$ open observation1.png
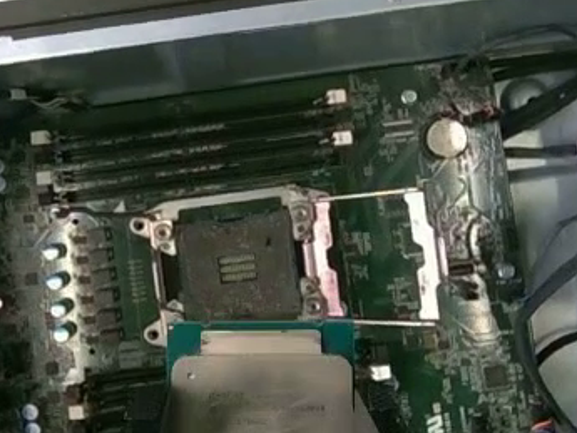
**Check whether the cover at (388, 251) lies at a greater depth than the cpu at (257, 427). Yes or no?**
yes

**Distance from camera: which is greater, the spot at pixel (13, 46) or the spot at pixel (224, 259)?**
the spot at pixel (224, 259)

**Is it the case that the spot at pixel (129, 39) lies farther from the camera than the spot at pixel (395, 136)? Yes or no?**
no

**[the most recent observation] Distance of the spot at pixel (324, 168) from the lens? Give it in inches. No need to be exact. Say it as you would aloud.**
thirteen inches

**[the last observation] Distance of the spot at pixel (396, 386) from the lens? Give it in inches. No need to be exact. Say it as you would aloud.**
thirteen inches

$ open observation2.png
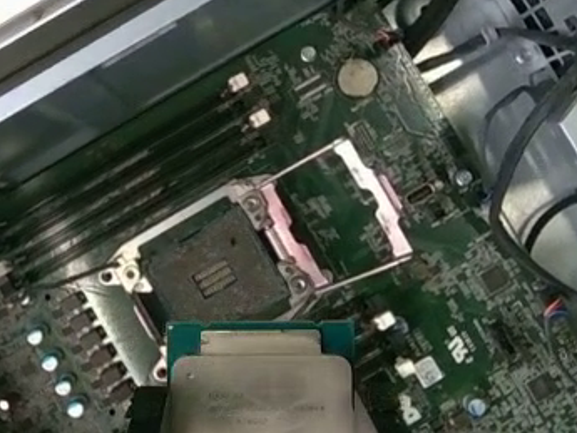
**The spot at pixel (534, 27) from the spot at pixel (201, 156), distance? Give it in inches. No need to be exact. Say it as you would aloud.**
seven inches

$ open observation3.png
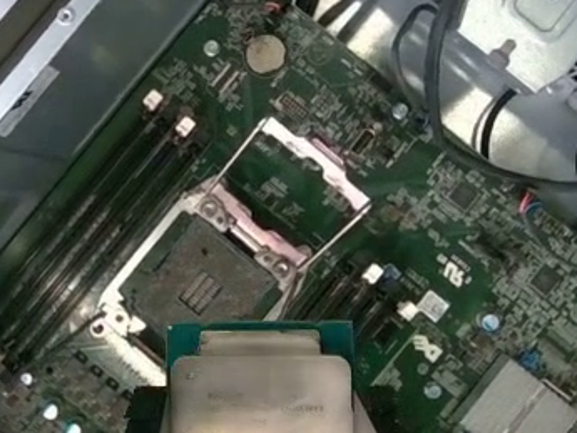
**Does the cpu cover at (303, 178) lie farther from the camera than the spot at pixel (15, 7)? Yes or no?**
yes

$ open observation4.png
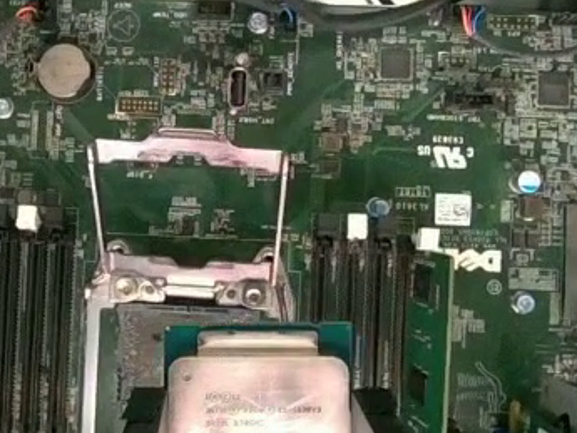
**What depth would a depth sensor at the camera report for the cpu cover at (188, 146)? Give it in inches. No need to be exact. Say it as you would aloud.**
ten inches

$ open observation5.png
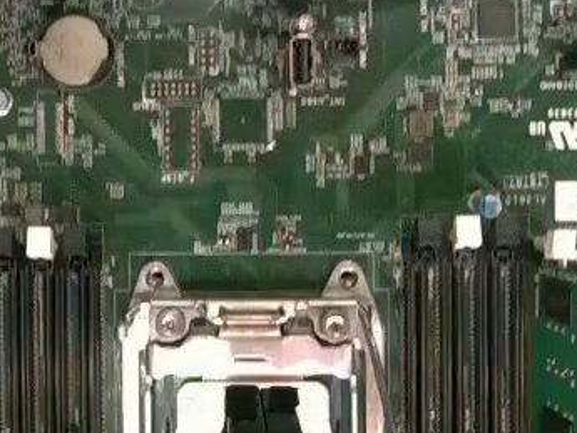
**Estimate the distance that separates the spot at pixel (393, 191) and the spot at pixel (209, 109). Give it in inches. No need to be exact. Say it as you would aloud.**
two inches

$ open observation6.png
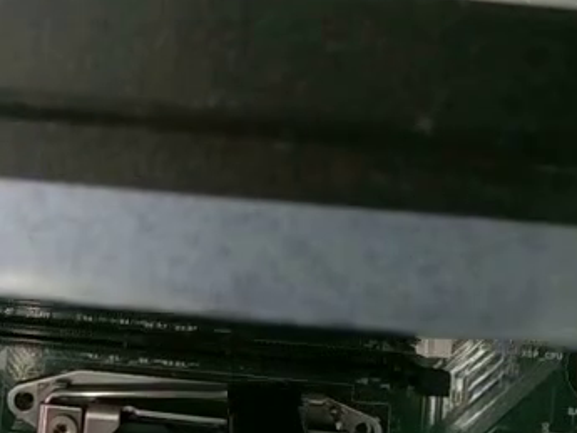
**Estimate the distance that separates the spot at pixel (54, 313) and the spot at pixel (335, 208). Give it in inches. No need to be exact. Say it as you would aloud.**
six inches

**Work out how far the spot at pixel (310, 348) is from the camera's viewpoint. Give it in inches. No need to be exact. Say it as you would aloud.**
seven inches

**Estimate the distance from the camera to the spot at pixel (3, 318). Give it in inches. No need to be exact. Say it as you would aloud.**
seven inches

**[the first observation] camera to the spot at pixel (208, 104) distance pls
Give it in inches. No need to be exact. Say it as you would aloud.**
thirteen inches

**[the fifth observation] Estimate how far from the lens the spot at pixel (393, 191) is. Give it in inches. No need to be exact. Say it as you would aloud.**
eight inches

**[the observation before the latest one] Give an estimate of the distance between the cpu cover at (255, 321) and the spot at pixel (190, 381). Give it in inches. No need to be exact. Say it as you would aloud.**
one inch

